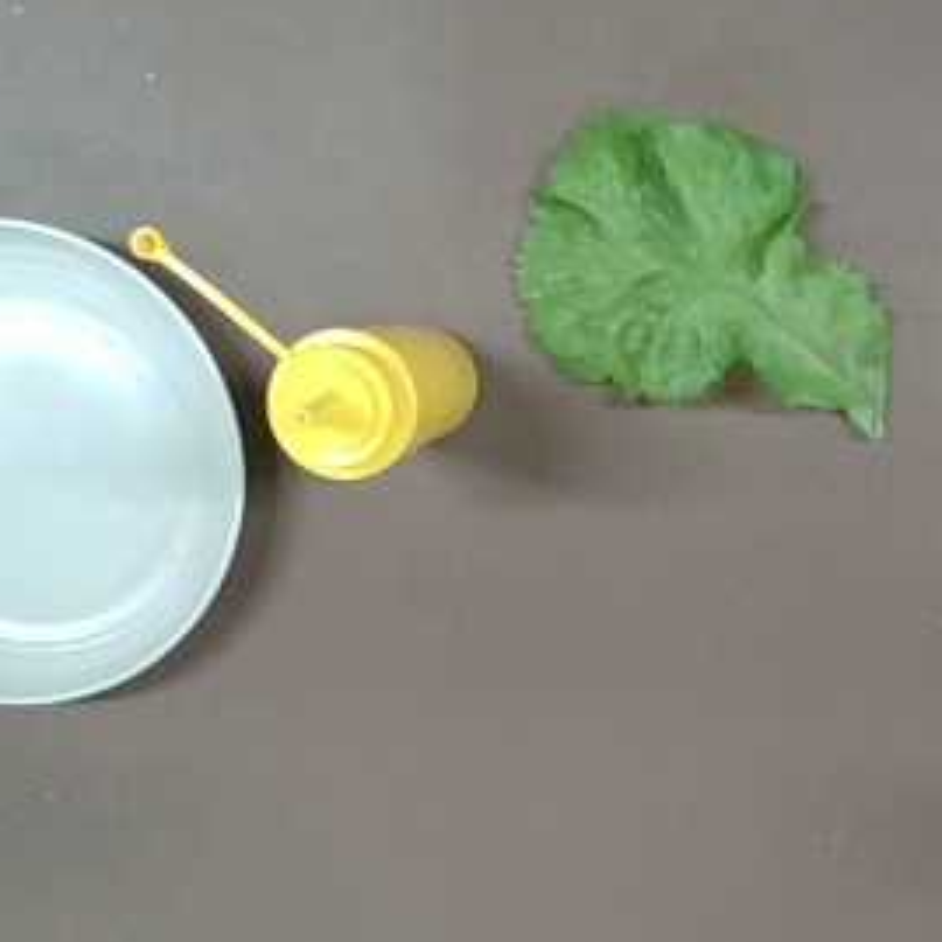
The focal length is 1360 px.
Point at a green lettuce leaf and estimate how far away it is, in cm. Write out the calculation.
Position in the image: (663, 274)
Endpoints: (525, 235), (874, 292)
Apparent size = sqrt((874 - 525)**2 + (292 - 235)**2) = 354 px
Actual size ~ 14.4 cm
Depth = focal length * actual size / apparent size = 1360 * 14.4 / 354 = 55.3 cm
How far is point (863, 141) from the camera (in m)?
0.550
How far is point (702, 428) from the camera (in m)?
0.567
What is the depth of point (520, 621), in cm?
57.9
